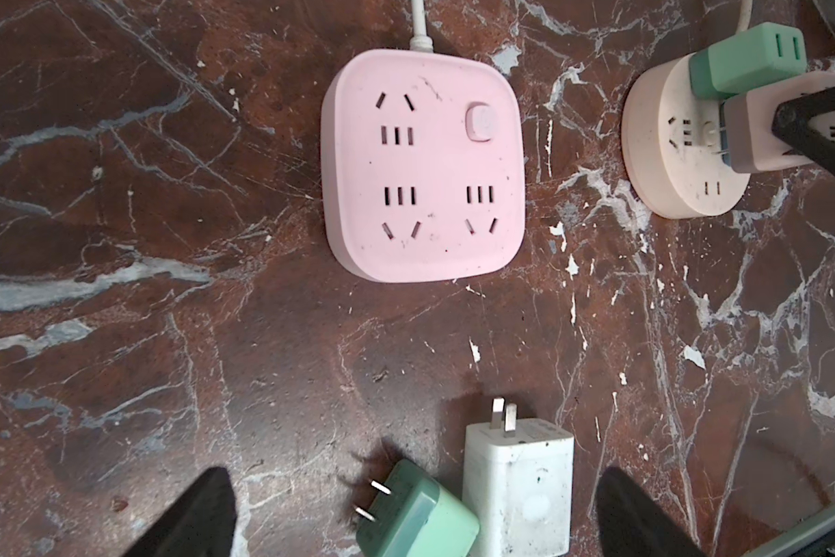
Which way is the green plug near (x=758, y=57) from the fingertips, left or right, and how far? Reply in plain English. Answer: The left/right gap between the gripper fingers and the green plug near (x=758, y=57) measures 7.6 in right.
Give the horizontal offset in the image from the fingertips to the pink square power strip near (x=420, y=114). Reply in plain English. Answer: The left/right gap between the gripper fingers and the pink square power strip measures 0.1 in right.
Along the gripper's forward direction, how far do the fingertips have left to the pink square power strip? Reply in plain English. Answer: Along the tool axis, the pink square power strip sits beyond the tool tip by 5.9 in.
Which way should I jog the tool to line it up with the white adapter near (x=516, y=451), left or right? Reply in plain English. Answer: With the gripper as reference, the white adapter near (x=516, y=451) sits to the right.
